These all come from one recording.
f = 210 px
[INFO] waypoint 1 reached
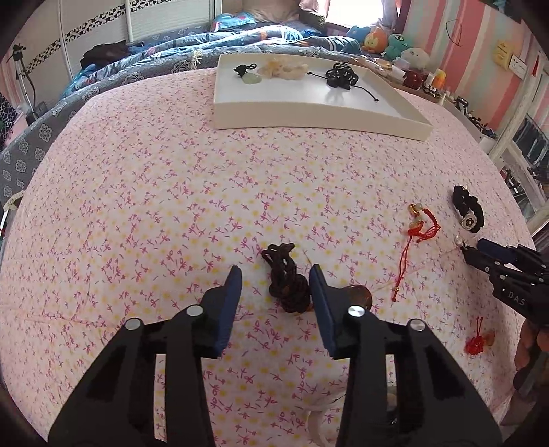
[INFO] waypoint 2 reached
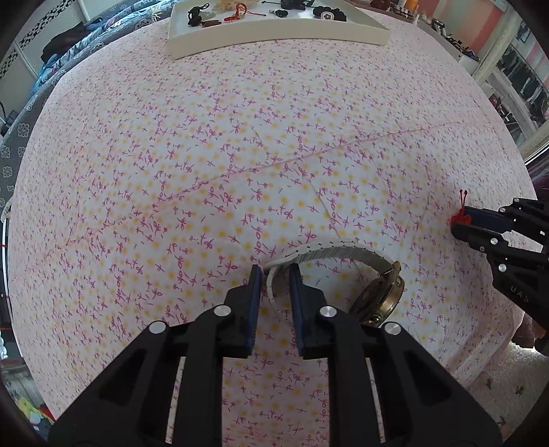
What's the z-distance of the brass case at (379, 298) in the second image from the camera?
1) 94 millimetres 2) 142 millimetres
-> 1
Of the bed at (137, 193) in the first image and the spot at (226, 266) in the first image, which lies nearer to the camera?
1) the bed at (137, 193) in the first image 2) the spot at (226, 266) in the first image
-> 2
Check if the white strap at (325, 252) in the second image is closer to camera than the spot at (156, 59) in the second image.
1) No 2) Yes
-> 2
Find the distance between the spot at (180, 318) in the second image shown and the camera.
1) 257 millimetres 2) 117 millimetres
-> 2
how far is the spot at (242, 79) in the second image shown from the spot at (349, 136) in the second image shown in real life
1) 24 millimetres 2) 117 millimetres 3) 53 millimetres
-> 2
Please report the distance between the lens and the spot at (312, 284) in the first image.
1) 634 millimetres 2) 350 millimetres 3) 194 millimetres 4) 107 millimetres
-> 4
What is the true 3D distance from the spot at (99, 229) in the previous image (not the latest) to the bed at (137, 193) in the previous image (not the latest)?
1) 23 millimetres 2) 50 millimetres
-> 2
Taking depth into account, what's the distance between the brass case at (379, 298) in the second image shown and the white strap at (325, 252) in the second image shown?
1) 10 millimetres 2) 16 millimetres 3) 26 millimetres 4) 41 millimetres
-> 4
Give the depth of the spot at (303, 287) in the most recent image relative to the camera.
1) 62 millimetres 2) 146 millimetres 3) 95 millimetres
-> 3
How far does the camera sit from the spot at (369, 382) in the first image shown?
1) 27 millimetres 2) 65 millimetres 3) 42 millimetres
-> 3
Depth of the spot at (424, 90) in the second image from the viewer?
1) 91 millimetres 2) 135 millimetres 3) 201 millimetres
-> 3
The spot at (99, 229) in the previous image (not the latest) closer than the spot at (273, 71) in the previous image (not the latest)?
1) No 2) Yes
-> 2
